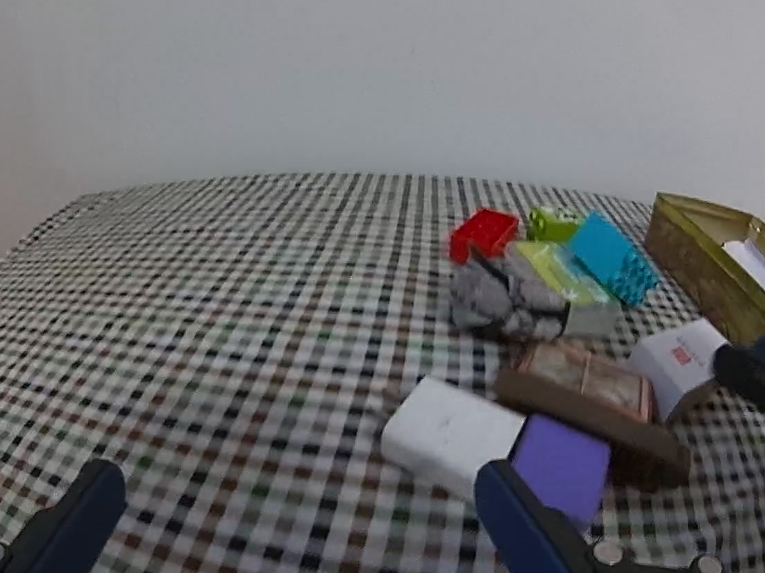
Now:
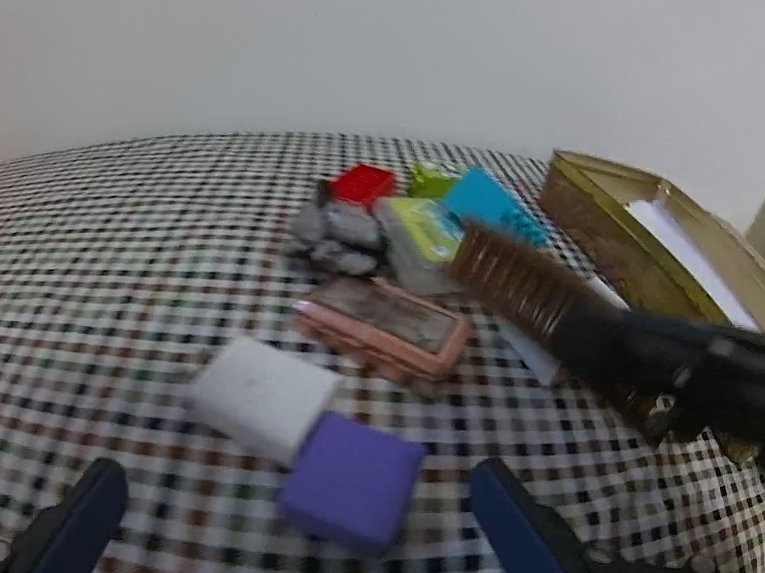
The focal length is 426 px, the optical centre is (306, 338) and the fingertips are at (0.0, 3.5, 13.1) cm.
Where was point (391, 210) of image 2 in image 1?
[521, 255]
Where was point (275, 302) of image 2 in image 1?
[422, 339]
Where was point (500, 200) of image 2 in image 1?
[621, 246]
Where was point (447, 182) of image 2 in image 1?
[565, 226]
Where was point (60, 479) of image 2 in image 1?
[208, 498]
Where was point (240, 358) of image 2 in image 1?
[428, 398]
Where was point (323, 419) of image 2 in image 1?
[509, 456]
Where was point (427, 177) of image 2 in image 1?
[547, 222]
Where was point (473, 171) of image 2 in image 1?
[592, 217]
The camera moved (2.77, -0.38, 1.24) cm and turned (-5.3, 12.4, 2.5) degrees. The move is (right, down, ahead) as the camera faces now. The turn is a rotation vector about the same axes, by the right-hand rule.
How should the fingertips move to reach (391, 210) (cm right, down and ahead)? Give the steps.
Same point in image 1: (521, 255)
Lens distortion: too large to triangulate
Depth ≈ 23.9 cm
Right of the camera ≈ 5.0 cm
Down from the camera ≈ -7.5 cm
Offset = (right, down, depth) - fingertips = (5.0, -7.5, 23.9) - (0.0, 3.5, 13.1) = (5.0, -11.0, 10.8) cm
Between the fingers? no
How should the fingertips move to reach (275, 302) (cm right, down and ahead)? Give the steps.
Same point in image 1: (422, 339)
Lens distortion: small
Without the rotation = (422, 339) rotated by (5.3, -12.4, -2.5) degrees = (326, 297)
Parallax in x = 326 - 275 = 51 px
Pixels from centre = 326 - 306 = 20 px
Depth = (focal length * move right - pixels from centre * move ahead) / parallax = (426 * 2.77 - 20 * 1.24) / 51 = (1180.02 - 24.8) / 51 = 1155.22 / 51 = 22.7 cm
Right of the camera = (x - centre x) * depth / focal length = (275 - 306) * 22.7 / 426 = -1.7 cm
Down from the camera = (y - centre y) * depth / focal length = (302 - 338) * 22.7 / 426 = -1.9 cm
Offset = (right, down, depth) - fingertips = (-1.7, -1.9, 22.7) - (0.0, 3.5, 13.1) = (-1.7, -5.4, 9.6) cm
Between the fingers? no
